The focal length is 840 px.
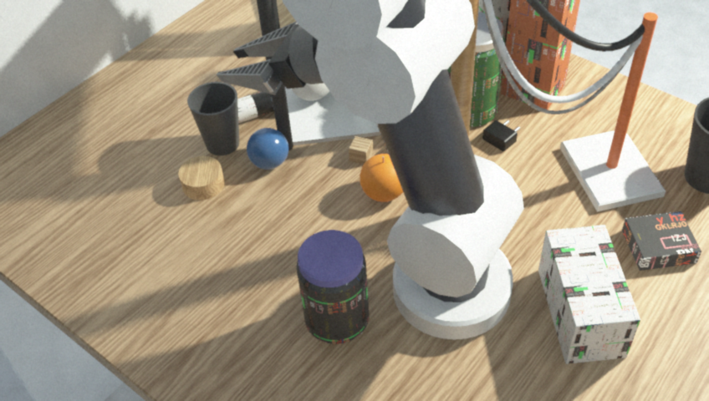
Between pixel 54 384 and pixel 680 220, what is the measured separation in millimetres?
1156

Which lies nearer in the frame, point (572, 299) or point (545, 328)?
point (572, 299)

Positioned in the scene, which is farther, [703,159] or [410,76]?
[703,159]

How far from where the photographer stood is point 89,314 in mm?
1010

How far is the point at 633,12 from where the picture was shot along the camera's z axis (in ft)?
8.261

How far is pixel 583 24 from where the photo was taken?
8.166 feet

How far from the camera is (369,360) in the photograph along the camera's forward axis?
951 millimetres

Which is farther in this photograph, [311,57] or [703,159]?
[703,159]

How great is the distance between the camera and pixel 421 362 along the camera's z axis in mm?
945

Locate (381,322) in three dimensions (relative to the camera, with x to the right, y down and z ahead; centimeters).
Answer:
(3.2, 14.2, 98.4)

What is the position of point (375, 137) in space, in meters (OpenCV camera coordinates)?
(0.030, -0.089, 1.190)

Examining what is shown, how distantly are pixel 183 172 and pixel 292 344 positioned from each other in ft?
0.983

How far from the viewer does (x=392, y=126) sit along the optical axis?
0.799m

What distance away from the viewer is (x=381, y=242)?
1.063 m

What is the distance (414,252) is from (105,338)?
38.3 cm

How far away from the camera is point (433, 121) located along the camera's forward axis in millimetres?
792

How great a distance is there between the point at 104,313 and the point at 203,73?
1.464 ft
